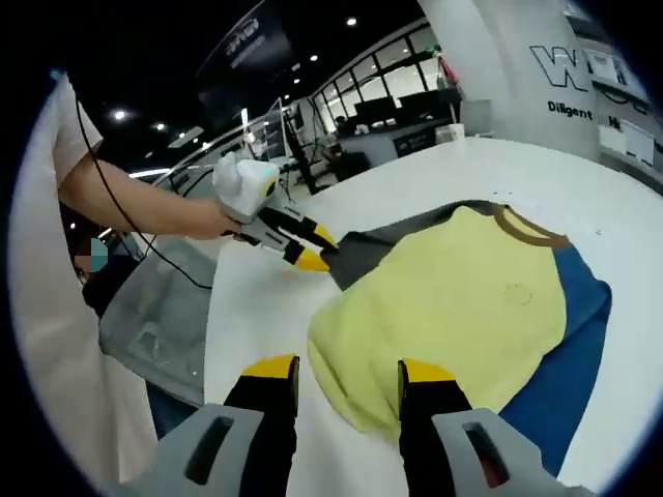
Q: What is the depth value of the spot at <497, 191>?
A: approx. 35.4 centimetres
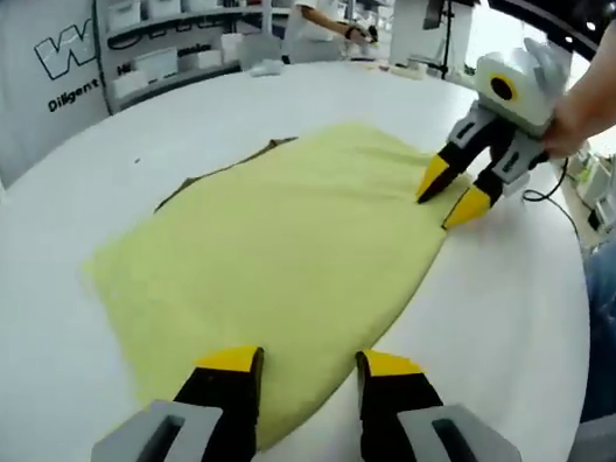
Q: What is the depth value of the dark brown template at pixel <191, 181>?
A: approx. 23.4 centimetres
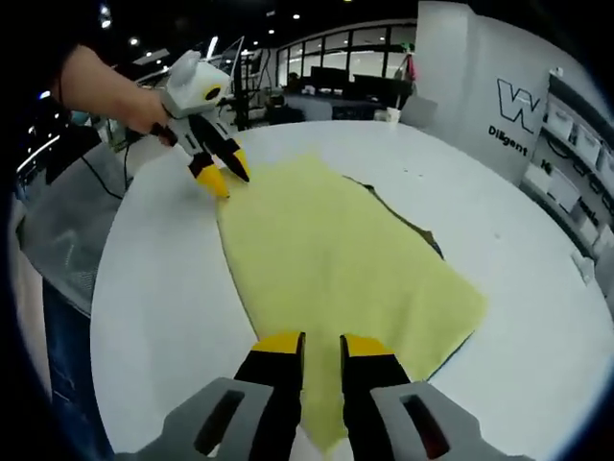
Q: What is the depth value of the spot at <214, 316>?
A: approx. 14.9 centimetres
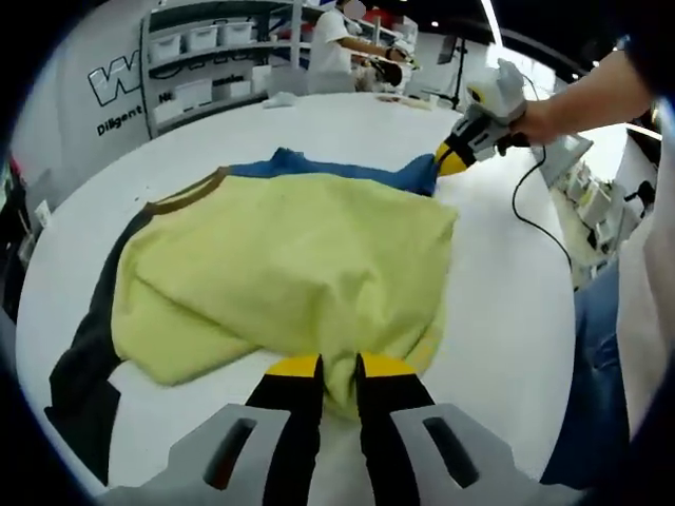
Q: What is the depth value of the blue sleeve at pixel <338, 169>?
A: approx. 29.9 centimetres
